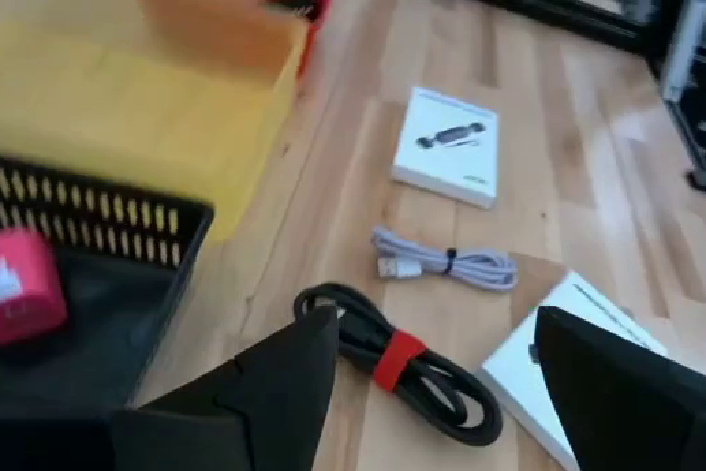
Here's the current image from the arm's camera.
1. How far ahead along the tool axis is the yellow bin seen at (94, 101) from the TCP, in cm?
That'd be 24.1 cm.
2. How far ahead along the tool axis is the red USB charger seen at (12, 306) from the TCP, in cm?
That'd be 7.7 cm.
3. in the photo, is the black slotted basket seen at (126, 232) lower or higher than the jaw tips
The black slotted basket seen at (126, 232) is higher in the photo.
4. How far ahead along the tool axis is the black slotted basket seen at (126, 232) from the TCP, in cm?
That'd be 12.7 cm.
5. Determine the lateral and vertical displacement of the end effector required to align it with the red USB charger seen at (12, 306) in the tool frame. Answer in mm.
Move the gripper 183 mm to the left and 35 mm down.
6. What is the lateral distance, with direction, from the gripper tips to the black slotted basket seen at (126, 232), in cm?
Roughly 15.7 cm to the left.
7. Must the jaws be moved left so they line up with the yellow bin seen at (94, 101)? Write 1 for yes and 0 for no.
1
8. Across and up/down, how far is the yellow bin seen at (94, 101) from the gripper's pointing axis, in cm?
Aligning the claw with the yellow bin seen at (94, 101) in the gripper's own frame takes 23.4 cm to the left and 4.8 cm up.
